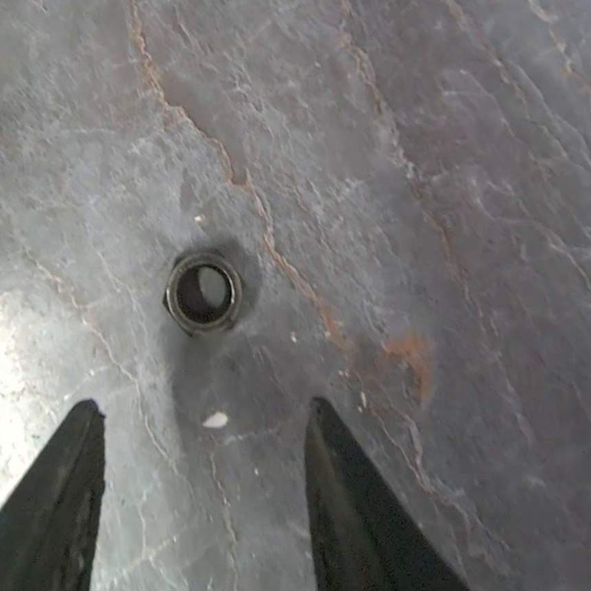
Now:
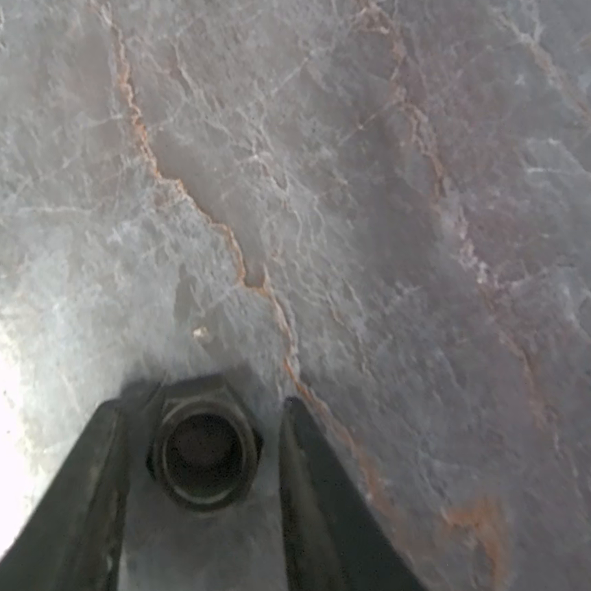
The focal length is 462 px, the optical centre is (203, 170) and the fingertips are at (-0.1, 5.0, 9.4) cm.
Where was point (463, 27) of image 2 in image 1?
out of view
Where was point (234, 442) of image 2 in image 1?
[226, 287]
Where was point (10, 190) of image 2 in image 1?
[54, 117]
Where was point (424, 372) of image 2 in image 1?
[367, 243]
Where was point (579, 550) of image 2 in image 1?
[483, 369]
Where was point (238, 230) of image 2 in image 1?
[226, 143]
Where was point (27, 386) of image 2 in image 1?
[71, 260]
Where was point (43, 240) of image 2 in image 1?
[80, 154]
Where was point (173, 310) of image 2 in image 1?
[178, 202]
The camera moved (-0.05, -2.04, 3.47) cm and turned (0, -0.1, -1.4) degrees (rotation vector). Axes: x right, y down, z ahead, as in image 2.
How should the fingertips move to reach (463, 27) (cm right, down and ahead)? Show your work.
Match in image 1: out of view, so can't triangulate
Estimated depth ≈ 11.2 cm
Right of the camera ≈ 6.3 cm
Down from the camera ≈ -3.2 cm
From the fingertips = (right, down, depth) - fingertips = (6.3, -3.2, 11.2) - (-0.1, 5.0, 9.4) = (6.4, -8.2, 1.8) cm
Is that point where the fingertips would close? no
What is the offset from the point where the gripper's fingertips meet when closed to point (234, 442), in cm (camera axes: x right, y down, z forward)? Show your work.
Match in image 1: (226, 287)
Lens distortion: small
Corrected for the turn = (226, 287) rotated by (0, 0.1, 1.4) degrees = (224, 288)
Shift in y = 288 - 442 = -154 px
Pixels from centre = 288 - 170 = 118 px
Depth = (focal length · move down - pixels from centre · move ahead) / shift = (462 · (-2.04) - 118 · 3.47) / (-154) = (-942.48 - 409.46) / (-154) = -1351.94 / (-154) = 8.8 cm
Right of the camera ≈ 0.6 cm
Down from the camera ≈ 4.9 cm
From the fingertips = (right, down, depth) - fingertips = (0.6, 4.9, 8.8) - (-0.1, 5.0, 9.4) = (0.7, -0.1, -0.6) cm
Is that point where the fingertips would close? yes
